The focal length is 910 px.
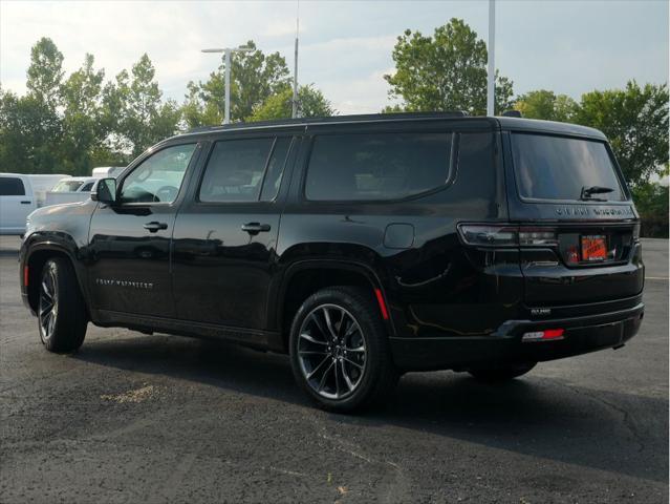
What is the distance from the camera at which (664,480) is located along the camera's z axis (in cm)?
456

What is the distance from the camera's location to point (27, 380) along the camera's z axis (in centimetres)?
656

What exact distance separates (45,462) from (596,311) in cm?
322

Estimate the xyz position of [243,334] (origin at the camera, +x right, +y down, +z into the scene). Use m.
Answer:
(-0.63, 0.57, 6.30)

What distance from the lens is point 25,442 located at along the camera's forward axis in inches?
195

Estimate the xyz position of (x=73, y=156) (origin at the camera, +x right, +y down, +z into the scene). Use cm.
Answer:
(-2023, -735, 7069)

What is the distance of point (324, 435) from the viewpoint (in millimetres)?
5230

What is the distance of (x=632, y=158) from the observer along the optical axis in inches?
2188

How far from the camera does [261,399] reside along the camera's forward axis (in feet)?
20.0

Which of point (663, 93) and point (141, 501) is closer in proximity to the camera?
point (141, 501)

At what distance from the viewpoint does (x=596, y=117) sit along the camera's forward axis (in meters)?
56.1

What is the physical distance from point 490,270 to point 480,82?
6050 cm

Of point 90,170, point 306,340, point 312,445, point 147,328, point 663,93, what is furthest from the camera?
point 90,170

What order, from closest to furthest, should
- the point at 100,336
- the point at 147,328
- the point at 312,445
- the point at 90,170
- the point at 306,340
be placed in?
the point at 312,445
the point at 306,340
the point at 147,328
the point at 100,336
the point at 90,170

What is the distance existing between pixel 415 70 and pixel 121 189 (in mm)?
57453

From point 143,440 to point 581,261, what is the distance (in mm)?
2723

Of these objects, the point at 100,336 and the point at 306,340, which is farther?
the point at 100,336

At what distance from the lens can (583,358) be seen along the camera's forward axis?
26.5 feet

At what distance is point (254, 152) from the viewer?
21.3 ft

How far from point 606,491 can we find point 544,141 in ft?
7.21

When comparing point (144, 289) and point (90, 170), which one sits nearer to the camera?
point (144, 289)

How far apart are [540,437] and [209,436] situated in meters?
1.91

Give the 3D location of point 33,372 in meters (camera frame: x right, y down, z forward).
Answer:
(-2.28, 0.90, 6.88)
